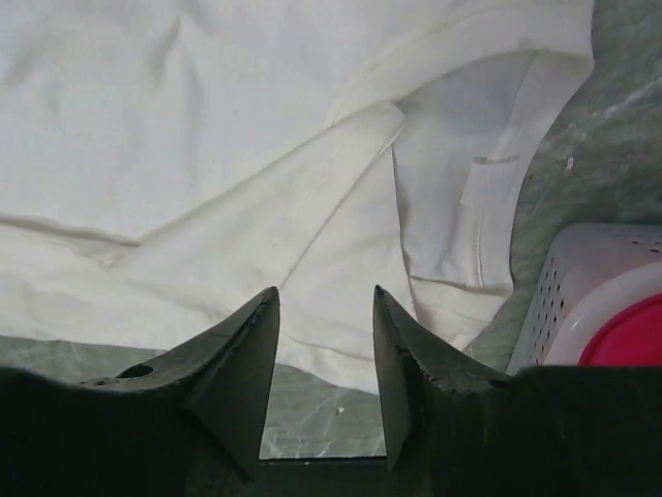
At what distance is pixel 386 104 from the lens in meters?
0.217

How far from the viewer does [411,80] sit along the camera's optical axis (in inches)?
8.26

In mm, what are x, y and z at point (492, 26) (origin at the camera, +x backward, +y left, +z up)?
(-194, -74, 106)

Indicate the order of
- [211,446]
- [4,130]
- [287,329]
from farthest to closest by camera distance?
[287,329], [4,130], [211,446]

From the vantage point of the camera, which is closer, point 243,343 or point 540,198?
point 243,343

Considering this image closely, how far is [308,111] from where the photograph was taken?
0.727ft

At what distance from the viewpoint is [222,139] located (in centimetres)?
23.3

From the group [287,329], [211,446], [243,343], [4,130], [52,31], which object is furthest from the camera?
[287,329]

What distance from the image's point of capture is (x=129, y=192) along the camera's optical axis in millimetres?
255

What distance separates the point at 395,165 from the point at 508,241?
0.089m

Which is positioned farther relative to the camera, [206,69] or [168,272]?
[168,272]

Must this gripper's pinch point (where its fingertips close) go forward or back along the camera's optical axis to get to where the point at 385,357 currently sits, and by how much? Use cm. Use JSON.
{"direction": "back", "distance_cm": 4.3}

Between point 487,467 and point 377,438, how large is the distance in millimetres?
368

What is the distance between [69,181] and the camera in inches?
9.99

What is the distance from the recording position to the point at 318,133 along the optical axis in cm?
22.8

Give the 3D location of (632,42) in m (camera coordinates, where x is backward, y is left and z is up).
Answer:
(-0.194, -0.141, 0.098)

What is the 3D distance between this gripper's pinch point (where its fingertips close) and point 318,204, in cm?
11.1

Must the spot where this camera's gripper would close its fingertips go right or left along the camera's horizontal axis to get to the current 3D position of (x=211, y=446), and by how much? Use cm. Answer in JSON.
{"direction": "left", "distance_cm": 1.8}

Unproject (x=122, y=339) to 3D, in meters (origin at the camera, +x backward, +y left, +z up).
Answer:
(-0.327, 0.176, -0.075)

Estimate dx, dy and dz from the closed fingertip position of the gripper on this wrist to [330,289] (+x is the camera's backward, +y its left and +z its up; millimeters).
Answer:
(-136, 1, -12)

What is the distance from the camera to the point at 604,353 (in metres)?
0.147

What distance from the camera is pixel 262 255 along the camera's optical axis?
0.901 ft

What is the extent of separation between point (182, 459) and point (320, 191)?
7.68 inches

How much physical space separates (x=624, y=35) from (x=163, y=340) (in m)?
0.354

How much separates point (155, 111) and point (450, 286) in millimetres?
213

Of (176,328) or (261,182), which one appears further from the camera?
(176,328)

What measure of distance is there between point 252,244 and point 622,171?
225 mm
